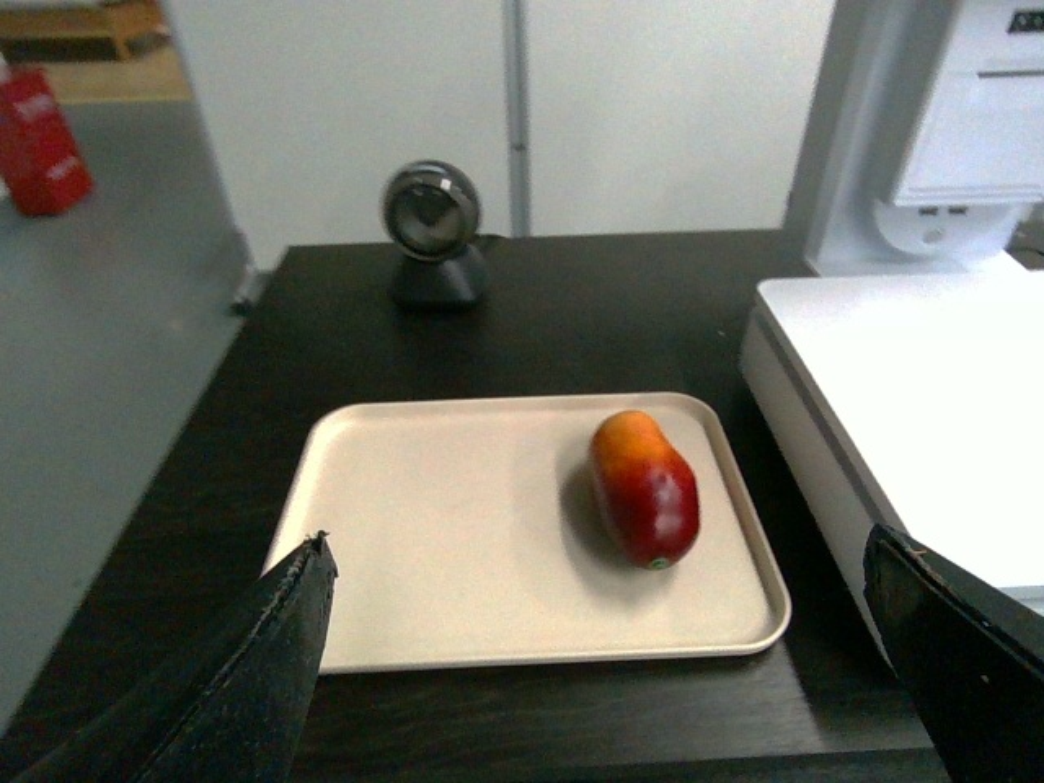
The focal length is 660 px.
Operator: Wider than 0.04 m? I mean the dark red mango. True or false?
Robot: True.
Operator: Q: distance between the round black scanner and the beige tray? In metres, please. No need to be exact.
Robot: ~0.31 m.
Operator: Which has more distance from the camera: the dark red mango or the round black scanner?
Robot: The round black scanner.
